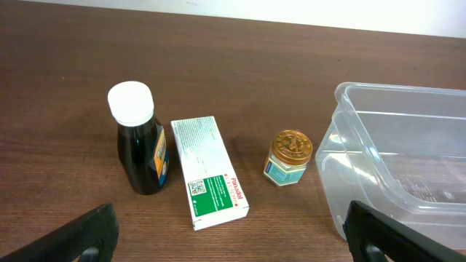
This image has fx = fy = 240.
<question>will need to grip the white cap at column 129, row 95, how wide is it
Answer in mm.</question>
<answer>~30mm</answer>
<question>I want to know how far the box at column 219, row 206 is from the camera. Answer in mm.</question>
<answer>~208mm</answer>
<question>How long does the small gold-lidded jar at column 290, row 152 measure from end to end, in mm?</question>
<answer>~62mm</answer>
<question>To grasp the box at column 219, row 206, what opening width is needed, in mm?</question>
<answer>~47mm</answer>
